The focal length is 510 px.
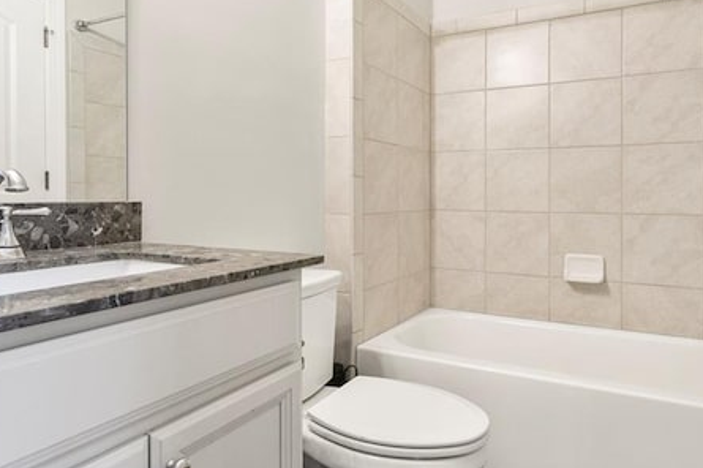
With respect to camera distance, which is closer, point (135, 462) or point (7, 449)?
point (7, 449)

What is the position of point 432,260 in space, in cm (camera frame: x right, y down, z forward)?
(41, 13, 256)

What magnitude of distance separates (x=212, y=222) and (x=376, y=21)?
105 centimetres

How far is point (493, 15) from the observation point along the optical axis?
7.61 feet

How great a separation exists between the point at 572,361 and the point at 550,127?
3.37 ft

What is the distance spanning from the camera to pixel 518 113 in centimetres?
229

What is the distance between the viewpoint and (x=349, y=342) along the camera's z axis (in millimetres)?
1940

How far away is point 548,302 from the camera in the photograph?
2.29 m

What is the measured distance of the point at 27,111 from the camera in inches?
47.2

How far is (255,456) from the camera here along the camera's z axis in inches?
39.7

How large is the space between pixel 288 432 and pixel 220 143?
92 cm

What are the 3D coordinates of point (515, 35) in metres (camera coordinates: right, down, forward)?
(0.76, -0.91, 2.28)

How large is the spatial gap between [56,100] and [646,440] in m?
1.85

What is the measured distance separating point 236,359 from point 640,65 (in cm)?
201

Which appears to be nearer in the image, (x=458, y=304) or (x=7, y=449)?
(x=7, y=449)

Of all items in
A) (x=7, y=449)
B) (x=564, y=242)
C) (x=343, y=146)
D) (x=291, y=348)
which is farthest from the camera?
(x=564, y=242)

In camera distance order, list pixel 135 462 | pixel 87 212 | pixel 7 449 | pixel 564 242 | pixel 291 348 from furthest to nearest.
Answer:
1. pixel 564 242
2. pixel 87 212
3. pixel 291 348
4. pixel 135 462
5. pixel 7 449

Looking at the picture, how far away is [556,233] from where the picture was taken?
2.25m

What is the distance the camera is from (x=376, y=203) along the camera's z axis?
2.04 meters

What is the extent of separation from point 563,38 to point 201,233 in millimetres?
1739

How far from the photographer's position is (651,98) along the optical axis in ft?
6.66

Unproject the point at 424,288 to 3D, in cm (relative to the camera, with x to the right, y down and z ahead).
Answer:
(36, 26, 250)

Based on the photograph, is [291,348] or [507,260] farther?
[507,260]
